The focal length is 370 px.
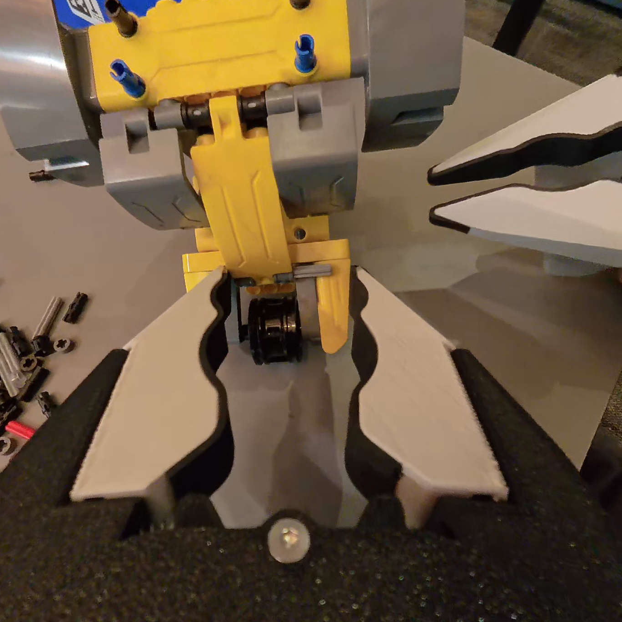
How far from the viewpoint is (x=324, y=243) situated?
0.150 meters

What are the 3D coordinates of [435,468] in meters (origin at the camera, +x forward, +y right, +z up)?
(0.068, 0.022, -0.028)

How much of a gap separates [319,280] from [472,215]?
61 millimetres

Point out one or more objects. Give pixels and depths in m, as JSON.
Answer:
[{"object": "yellow-and-grey plastic brick-built vehicle model", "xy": [228, 116], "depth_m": 0.102}, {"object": "small black wheel", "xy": [274, 335], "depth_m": 0.152}]

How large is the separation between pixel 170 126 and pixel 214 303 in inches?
2.09

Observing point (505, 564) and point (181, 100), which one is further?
point (181, 100)

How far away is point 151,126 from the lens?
0.338 feet

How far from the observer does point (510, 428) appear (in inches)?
2.98

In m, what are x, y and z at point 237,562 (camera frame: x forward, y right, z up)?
(0.049, -0.010, -0.034)

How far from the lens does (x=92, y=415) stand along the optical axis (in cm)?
7.2

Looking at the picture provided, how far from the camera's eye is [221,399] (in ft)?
0.255

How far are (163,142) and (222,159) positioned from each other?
1.7 cm

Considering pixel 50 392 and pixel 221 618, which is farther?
pixel 50 392

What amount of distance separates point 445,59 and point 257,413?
0.473 ft

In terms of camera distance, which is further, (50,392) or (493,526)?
(50,392)

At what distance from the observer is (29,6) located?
0.090m

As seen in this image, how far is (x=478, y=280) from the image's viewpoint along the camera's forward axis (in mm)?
208

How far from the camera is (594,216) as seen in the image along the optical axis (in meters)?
0.121
